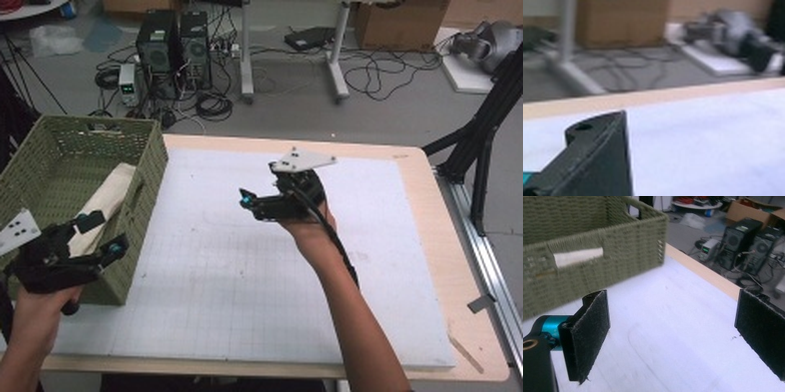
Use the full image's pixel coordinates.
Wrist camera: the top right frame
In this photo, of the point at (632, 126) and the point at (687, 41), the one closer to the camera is the point at (632, 126).
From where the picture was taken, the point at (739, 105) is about 0.599m away.
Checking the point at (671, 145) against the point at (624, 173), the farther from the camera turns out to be the point at (671, 145).
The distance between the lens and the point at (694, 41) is 2.841m.
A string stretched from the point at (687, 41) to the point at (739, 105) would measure 2.279m.
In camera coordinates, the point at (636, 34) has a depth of 2.664m.
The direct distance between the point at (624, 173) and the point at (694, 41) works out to 2.781m.
